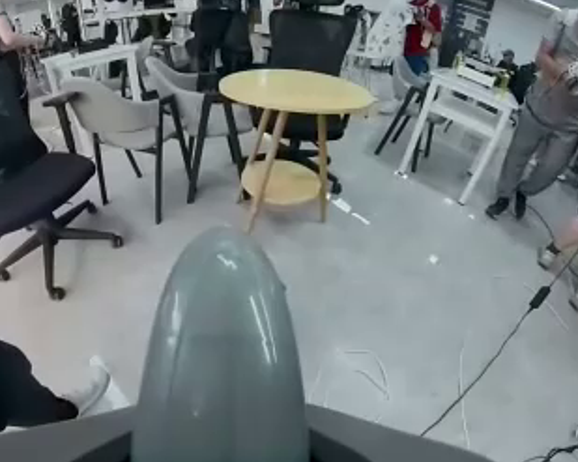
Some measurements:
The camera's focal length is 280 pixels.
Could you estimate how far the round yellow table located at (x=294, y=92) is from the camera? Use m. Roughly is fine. Around 0.97 meters
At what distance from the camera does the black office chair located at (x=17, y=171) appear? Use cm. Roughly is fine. Around 90 centimeters
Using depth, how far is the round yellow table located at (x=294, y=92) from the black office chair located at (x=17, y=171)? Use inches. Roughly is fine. Around 49 inches
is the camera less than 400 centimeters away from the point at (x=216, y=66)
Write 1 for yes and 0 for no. 1
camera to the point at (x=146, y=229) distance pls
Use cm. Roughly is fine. Around 133 centimeters
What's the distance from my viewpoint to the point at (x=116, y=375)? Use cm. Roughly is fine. Around 78 centimeters
